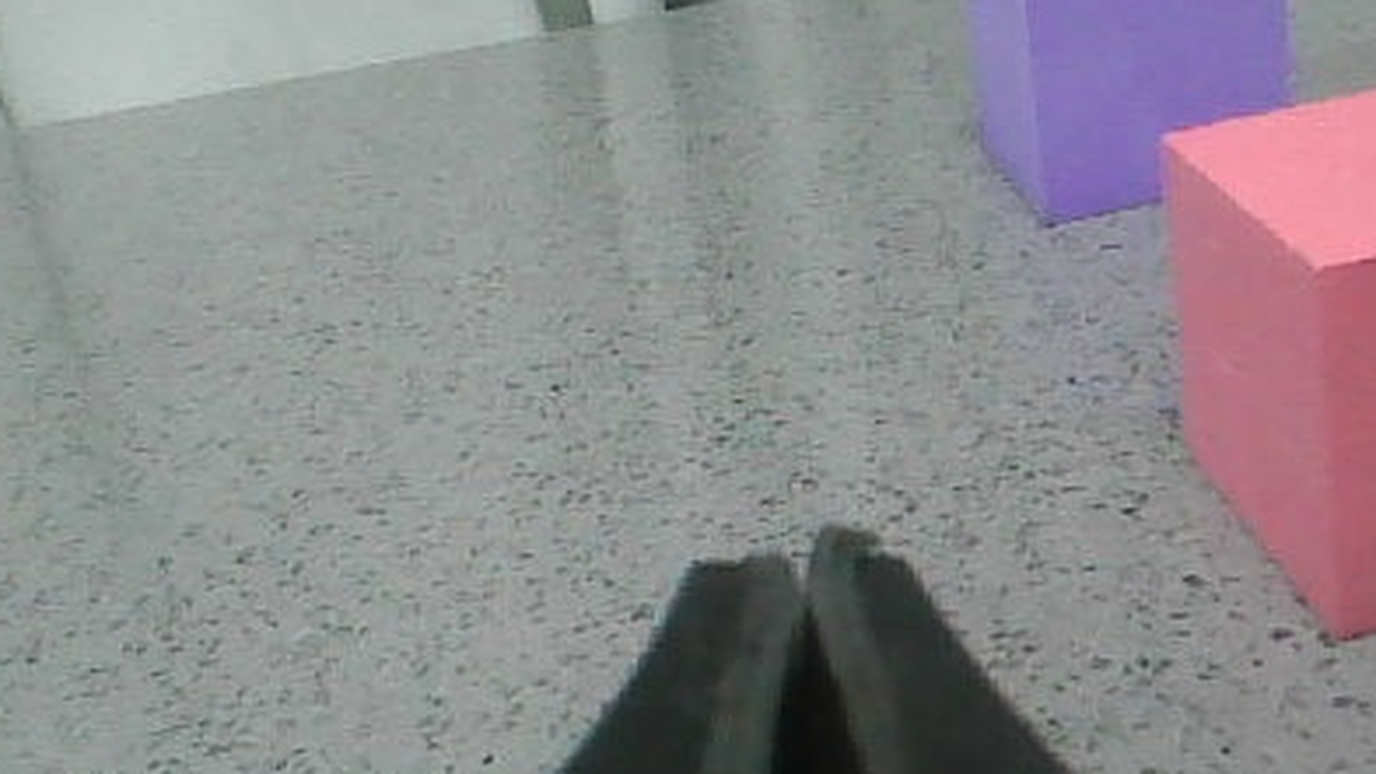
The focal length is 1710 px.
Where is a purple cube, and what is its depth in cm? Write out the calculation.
Location: (1129, 15)
Endpoints: (979, 75), (1286, 24)
Size in the image = √((1286 − 979)² + (75 − 24)²) = 311 px
True size ≈ 7.4 cm
Depth = focal length × true size / size in the image = 1710 × 7.4 / 311 = 40.7 cm
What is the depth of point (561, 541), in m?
0.303
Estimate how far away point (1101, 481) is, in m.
0.292
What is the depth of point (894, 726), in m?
0.087
